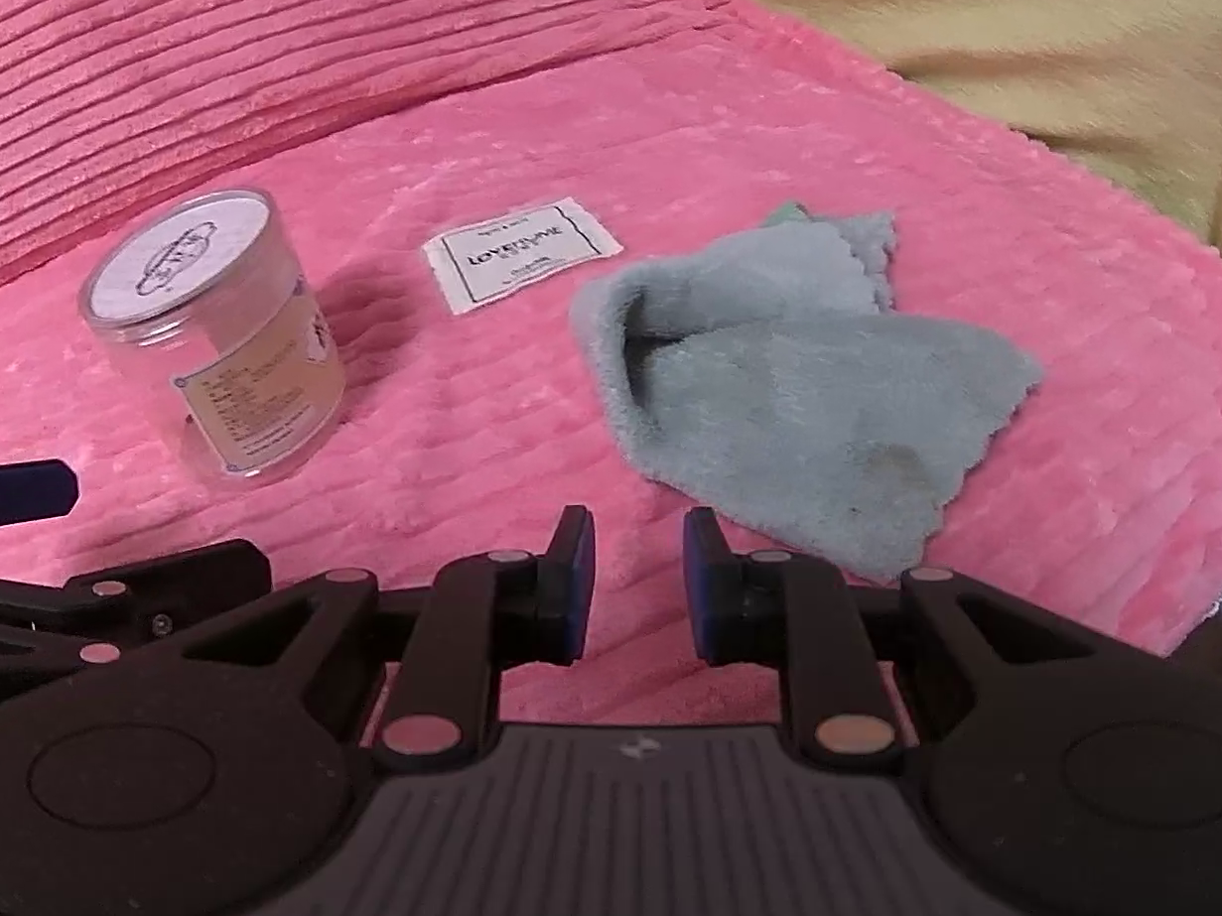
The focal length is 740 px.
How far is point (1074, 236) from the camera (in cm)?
32.1
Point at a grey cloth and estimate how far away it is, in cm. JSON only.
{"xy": [809, 391], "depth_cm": 22.6}
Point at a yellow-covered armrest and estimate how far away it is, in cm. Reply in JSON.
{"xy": [1056, 36], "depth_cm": 35.8}
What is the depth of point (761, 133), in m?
0.420
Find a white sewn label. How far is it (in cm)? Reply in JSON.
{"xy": [516, 254], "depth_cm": 34.5}
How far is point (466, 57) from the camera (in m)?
0.523
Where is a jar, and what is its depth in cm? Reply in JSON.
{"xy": [223, 353], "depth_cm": 22.2}
